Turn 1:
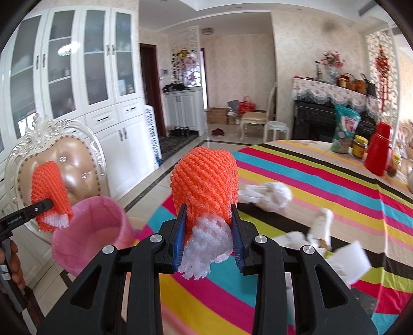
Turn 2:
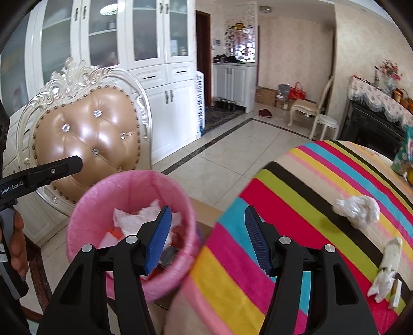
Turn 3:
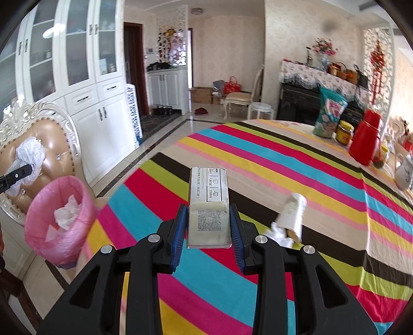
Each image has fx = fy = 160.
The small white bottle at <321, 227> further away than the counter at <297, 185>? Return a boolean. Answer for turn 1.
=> false
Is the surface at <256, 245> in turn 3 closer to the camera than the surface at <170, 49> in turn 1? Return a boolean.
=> true
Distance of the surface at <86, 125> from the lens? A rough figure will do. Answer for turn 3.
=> 1.2 m
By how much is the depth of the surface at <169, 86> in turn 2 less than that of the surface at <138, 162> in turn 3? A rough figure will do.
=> 0.4 m
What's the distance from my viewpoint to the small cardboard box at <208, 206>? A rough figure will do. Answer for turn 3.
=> 0.1 m
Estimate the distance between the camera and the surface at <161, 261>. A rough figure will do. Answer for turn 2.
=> 0.2 m
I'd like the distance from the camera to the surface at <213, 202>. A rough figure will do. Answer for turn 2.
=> 1.3 m
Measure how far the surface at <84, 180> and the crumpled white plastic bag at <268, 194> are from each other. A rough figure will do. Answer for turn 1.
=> 0.7 m
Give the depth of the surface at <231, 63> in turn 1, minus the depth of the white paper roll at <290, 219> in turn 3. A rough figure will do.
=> 3.1 m
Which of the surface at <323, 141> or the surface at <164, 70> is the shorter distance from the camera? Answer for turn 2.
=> the surface at <323, 141>
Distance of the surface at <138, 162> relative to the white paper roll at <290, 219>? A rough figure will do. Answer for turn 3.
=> 1.8 m
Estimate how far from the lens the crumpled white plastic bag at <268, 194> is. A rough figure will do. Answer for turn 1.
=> 0.3 m
